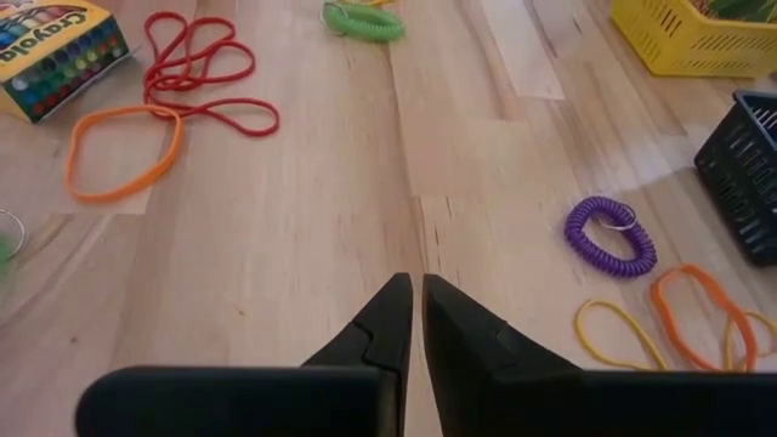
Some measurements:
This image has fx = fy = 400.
The actual distance between the purple coil at x=597, y=205 and the black basket at x=735, y=159 is close to 9.8 cm.
The physical width of the purple coil at x=597, y=205 comes out to 5.2 cm.
Between the black basket at x=735, y=159 and the yellow basket at x=686, y=44, the one more in the foreground is the black basket.
The crayon box at x=63, y=44 is at a depth of 20.5 cm.
